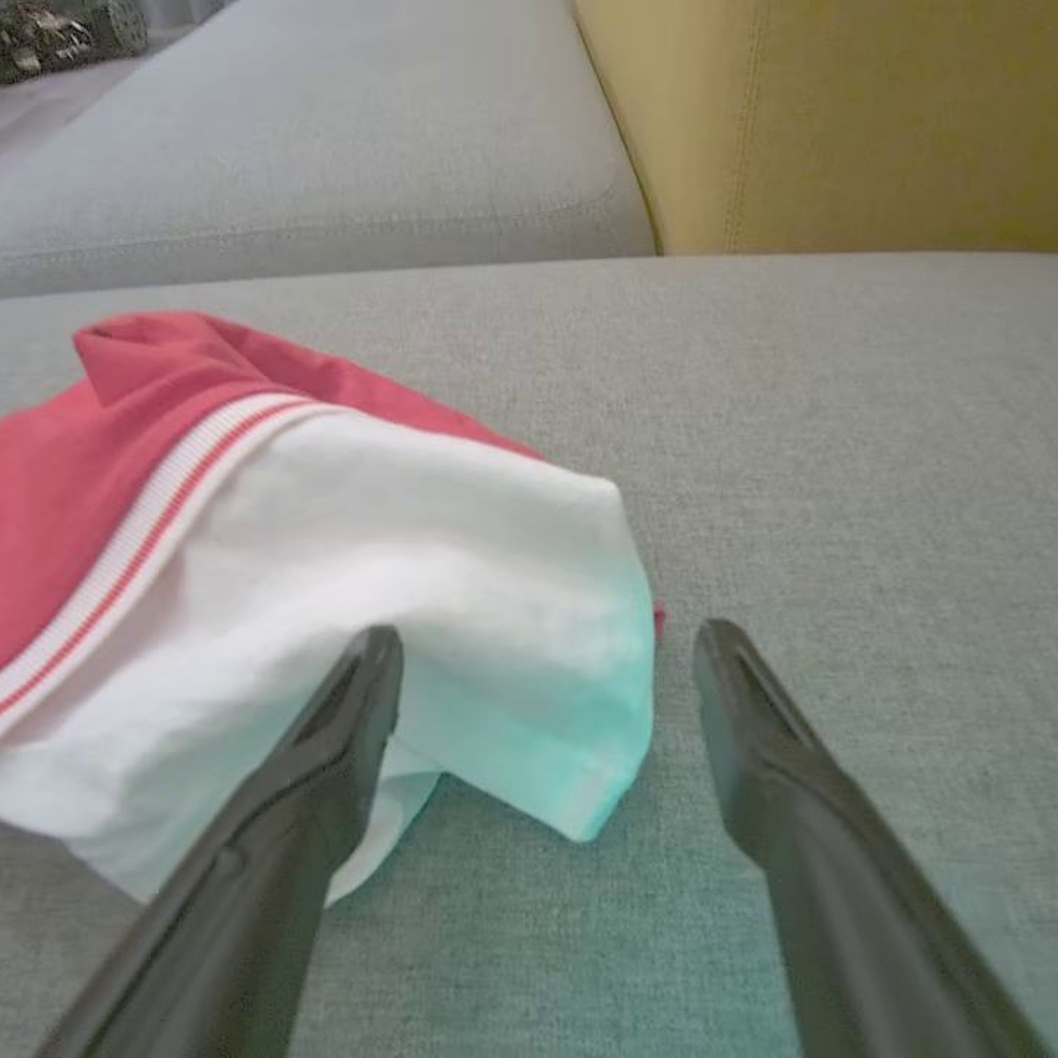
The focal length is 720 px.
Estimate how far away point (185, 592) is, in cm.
13.5
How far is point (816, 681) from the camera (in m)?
0.17
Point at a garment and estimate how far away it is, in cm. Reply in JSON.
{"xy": [55, 622], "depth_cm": 13.8}
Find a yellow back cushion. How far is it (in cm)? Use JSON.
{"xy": [838, 122], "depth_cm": 42.0}
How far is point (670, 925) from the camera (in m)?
0.14
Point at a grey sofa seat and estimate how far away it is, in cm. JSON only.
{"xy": [348, 134], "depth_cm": 55.3}
